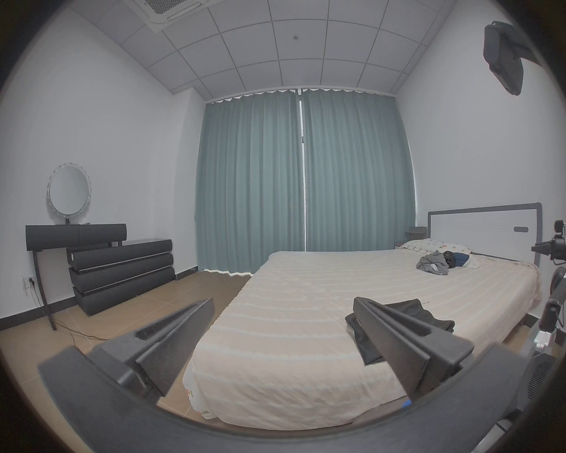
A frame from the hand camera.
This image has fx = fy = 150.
Between pixel (280, 351) and pixel (241, 156), the nearer to the camera turns out to be pixel (280, 351).
The distance from the camera to pixel (352, 220) is 6.3 ft.
The z-distance from the camera to pixel (401, 206) is 6.1 ft.
The range from the camera to pixel (266, 244) is 6.7 ft.
The camera's distance to pixel (173, 190) comes out to 5.6 ft.
The camera depth at pixel (250, 106) is 6.7 ft.
Measured point to point, pixel (241, 156) and pixel (266, 244) are 4.3 ft apart.
In the real scene, pixel (401, 206) and pixel (173, 190) are separated by 10.3 ft, point to point.
